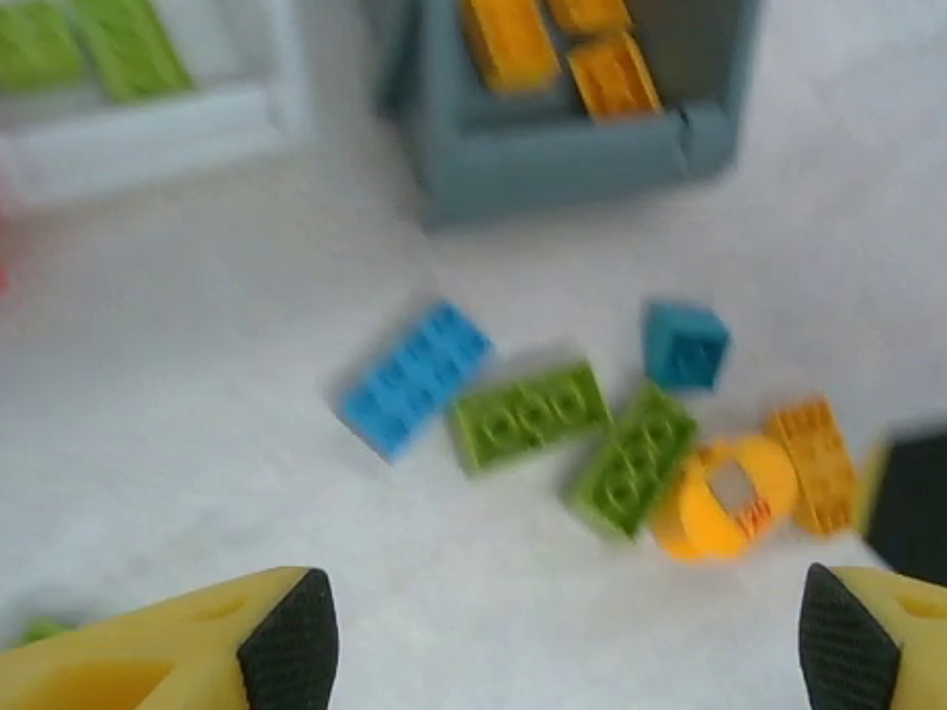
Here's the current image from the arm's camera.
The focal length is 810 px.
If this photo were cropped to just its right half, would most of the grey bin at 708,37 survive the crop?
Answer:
yes
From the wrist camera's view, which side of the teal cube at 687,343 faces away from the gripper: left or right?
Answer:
right
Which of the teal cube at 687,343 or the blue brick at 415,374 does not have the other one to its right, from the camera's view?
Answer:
the teal cube
